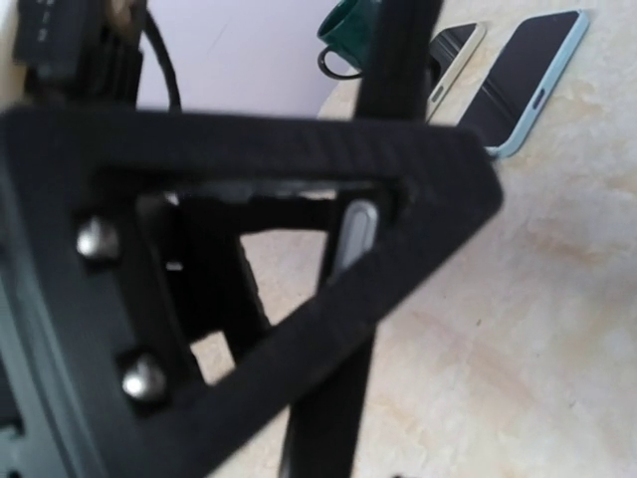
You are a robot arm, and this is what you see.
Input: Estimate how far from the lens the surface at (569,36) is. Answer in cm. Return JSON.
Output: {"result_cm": 36.0}
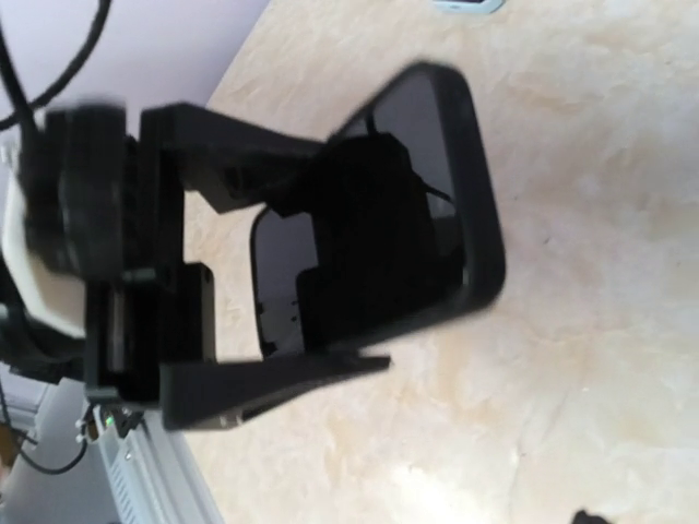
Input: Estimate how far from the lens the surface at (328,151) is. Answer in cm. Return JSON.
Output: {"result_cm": 19.4}
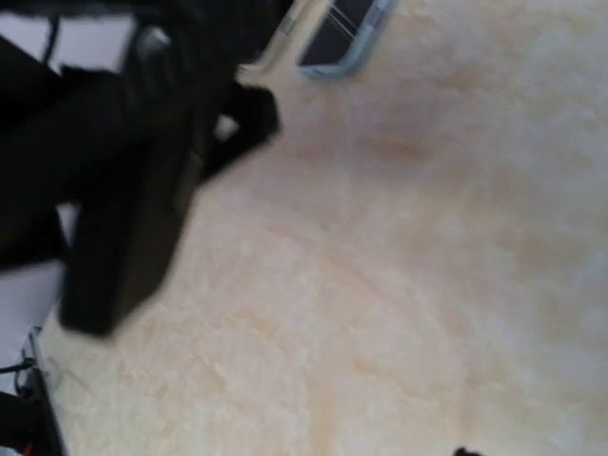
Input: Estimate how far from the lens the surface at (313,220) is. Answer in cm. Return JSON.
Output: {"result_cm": 32.6}
